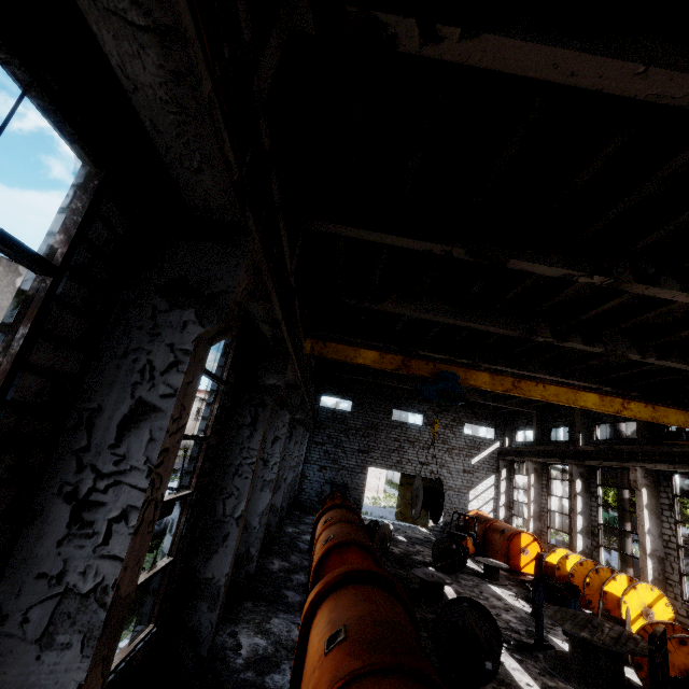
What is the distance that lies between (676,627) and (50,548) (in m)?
14.1

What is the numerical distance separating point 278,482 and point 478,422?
830 inches

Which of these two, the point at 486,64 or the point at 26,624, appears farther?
the point at 486,64

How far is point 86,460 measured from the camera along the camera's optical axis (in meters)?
2.76

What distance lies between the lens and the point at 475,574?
57.3 ft

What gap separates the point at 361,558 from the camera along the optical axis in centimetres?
1021

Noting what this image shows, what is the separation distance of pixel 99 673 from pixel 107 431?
1.75 m

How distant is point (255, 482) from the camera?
11070mm

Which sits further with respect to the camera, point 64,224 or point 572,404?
point 572,404

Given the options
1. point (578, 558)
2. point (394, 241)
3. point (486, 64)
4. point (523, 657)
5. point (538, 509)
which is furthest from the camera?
point (538, 509)

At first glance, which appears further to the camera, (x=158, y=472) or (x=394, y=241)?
(x=394, y=241)

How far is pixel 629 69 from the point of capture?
15.1ft

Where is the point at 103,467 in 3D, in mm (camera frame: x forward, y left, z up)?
(2756, 1925, -986)

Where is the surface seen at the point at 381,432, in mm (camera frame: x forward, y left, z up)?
(29562, -3187, -7529)

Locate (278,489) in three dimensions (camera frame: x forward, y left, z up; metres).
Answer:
(15.20, 2.92, -6.39)

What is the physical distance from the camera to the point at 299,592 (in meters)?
11.5

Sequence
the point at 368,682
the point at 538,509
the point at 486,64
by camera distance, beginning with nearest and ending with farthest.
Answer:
the point at 368,682 → the point at 486,64 → the point at 538,509

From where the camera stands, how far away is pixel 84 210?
2645 millimetres

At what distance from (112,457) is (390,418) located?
28333 millimetres

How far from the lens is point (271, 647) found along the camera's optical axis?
801 centimetres

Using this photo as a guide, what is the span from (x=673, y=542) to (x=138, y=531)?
70.7 feet

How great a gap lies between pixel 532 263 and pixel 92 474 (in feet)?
32.1

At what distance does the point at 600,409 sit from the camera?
13953 millimetres
